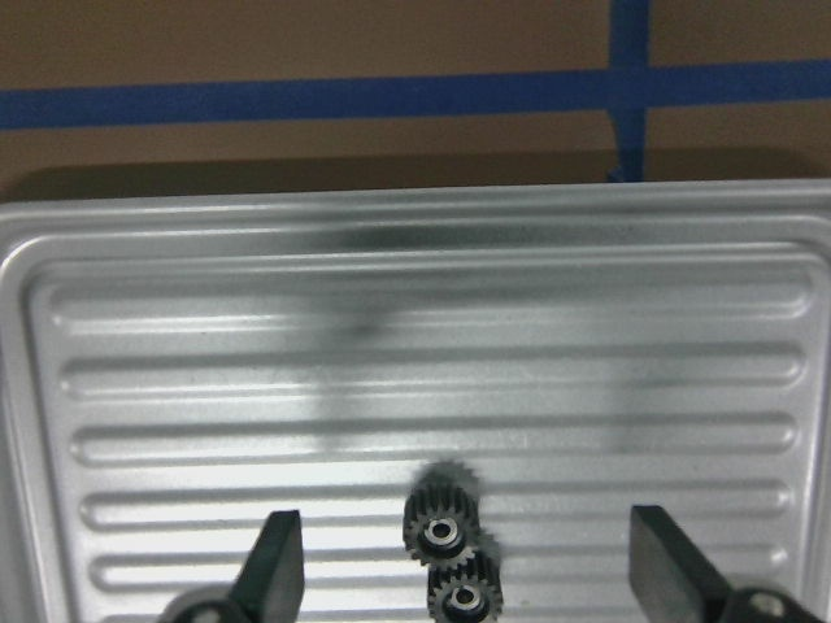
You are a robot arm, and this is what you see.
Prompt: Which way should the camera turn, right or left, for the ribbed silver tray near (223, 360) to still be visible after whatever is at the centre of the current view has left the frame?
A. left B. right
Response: A

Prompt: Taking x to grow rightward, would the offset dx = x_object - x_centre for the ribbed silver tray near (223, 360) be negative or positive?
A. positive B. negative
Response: B

